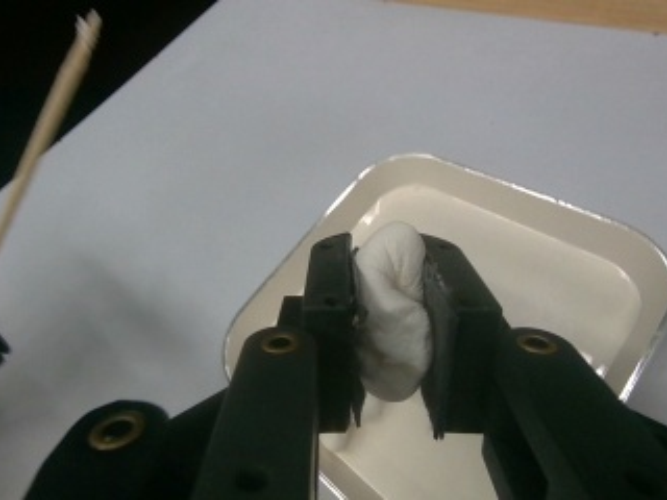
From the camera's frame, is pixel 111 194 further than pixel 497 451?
Yes

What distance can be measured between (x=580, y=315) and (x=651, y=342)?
0.032m

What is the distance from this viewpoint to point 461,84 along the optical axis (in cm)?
28.6

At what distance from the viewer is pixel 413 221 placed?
238 millimetres

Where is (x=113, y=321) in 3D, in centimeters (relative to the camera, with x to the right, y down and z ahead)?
(-13.2, 4.3, 27.2)

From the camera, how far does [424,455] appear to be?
176mm

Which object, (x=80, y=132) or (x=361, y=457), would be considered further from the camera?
(x=80, y=132)

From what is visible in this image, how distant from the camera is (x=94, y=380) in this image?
25.3 centimetres

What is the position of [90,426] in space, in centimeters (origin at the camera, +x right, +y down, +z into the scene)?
(-3.1, 2.2, 5.7)

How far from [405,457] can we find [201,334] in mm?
126

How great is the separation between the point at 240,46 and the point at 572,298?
348 mm

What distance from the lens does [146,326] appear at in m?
0.262

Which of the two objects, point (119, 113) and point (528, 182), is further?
point (119, 113)

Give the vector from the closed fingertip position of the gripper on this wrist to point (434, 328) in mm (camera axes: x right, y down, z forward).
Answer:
(10, 8, -26)

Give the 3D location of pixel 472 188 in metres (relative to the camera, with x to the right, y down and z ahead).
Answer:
(0.069, -0.031, 0.225)

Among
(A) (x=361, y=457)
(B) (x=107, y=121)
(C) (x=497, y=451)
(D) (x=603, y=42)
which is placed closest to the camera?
(C) (x=497, y=451)

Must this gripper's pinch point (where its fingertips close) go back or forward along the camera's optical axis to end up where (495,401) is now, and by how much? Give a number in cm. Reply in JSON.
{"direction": "back", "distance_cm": 3.7}

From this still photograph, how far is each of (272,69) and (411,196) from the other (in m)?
0.192

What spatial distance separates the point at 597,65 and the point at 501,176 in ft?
0.310

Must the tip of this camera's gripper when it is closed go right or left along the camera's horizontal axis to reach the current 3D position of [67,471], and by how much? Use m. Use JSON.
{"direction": "left", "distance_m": 0.039}

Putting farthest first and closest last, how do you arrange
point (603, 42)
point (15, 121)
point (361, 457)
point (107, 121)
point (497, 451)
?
1. point (15, 121)
2. point (107, 121)
3. point (603, 42)
4. point (361, 457)
5. point (497, 451)

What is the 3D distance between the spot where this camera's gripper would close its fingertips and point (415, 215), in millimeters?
134

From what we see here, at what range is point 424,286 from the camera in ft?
0.310

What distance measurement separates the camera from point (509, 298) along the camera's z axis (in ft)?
0.650

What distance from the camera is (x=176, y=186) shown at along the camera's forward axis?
1.062 ft

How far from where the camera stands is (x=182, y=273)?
275mm

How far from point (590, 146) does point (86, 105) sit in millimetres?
483
